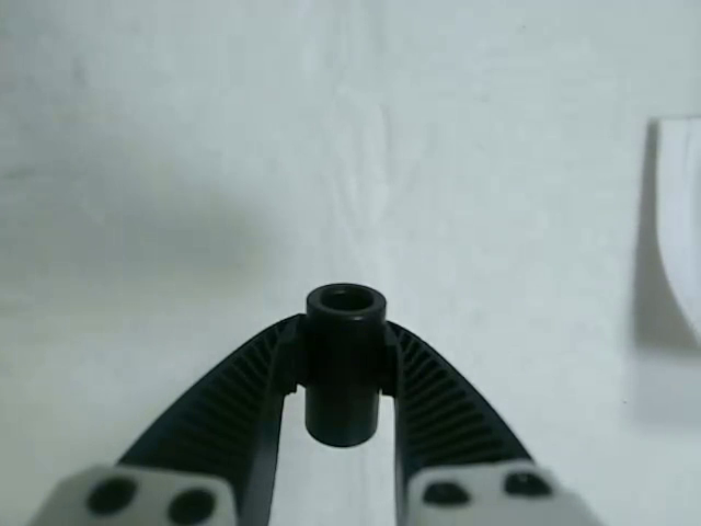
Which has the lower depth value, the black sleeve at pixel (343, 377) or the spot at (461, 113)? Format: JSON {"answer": "black sleeve at pixel (343, 377)"}
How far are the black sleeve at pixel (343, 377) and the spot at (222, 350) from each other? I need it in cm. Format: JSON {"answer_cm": 7.2}
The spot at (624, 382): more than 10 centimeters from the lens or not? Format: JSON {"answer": true}
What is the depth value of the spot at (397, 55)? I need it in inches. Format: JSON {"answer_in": 6.7}
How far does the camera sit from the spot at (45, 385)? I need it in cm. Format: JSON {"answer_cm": 17.9}
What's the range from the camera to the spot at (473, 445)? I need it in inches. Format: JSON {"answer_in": 3.5}
